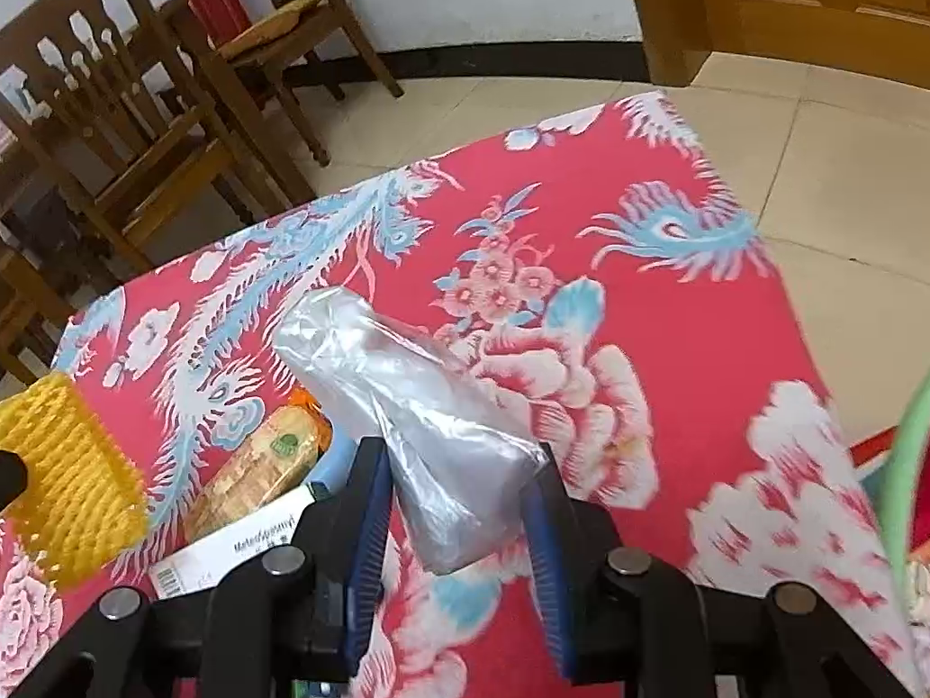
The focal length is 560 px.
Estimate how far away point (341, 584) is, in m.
0.074
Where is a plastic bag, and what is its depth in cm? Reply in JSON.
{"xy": [463, 459], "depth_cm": 10.9}
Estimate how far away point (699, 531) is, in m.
0.166
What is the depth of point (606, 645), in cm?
6.3
